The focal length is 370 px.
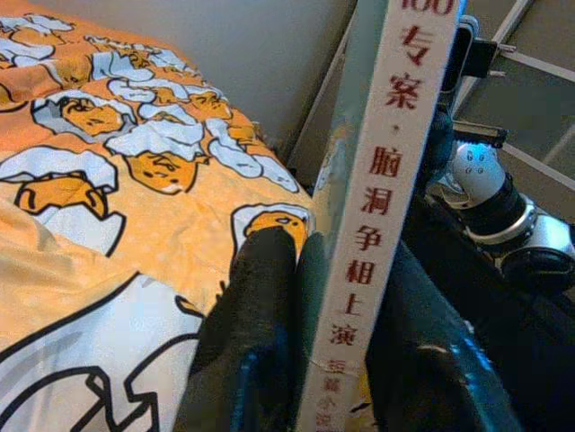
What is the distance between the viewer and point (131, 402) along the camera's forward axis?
0.998 ft

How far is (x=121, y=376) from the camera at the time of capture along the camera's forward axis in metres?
0.311

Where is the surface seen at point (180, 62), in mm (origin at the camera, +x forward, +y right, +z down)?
(1199, -363, -506)

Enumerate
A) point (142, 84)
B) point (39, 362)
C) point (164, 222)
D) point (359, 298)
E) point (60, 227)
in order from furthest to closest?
point (142, 84) → point (164, 222) → point (60, 227) → point (39, 362) → point (359, 298)

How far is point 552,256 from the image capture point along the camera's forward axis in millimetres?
340

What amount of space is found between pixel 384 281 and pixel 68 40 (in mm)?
1185

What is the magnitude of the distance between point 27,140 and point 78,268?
11.23 inches

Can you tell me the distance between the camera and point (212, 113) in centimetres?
91.7

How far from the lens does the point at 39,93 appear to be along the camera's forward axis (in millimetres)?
665

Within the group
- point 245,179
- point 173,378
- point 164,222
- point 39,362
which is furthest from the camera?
point 245,179

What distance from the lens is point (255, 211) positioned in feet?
2.001

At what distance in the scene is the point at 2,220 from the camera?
35.7 cm

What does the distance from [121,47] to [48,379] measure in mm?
1066

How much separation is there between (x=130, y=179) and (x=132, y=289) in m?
0.238

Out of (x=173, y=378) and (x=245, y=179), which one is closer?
(x=173, y=378)

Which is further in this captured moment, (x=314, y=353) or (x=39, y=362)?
(x=39, y=362)

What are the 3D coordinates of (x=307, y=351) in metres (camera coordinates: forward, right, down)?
(0.064, 0.003, 0.024)

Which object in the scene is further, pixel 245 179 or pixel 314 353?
pixel 245 179

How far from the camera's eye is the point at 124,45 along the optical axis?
3.633ft

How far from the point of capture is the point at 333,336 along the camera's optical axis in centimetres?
6.2

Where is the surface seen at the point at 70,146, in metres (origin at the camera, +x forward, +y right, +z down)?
(0.562, -0.340, -0.108)

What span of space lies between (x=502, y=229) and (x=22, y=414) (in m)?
0.425

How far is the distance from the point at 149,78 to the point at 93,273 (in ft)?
2.389
